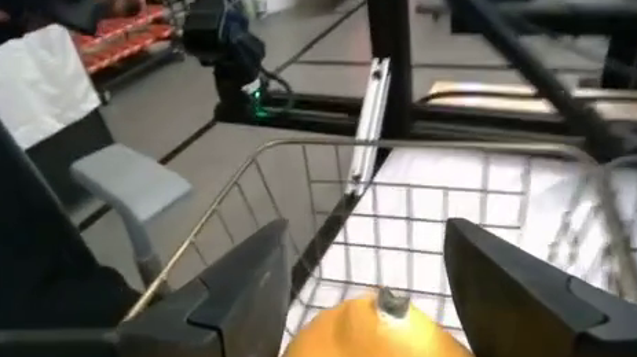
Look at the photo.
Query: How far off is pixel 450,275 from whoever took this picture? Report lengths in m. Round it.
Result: 0.10
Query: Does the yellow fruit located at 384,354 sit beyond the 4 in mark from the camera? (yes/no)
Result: no
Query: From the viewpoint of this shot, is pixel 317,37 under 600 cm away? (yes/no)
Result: yes
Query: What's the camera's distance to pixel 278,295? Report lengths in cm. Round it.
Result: 9
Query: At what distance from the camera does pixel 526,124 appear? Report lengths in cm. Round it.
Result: 47
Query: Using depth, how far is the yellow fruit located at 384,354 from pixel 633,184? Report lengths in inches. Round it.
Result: 17
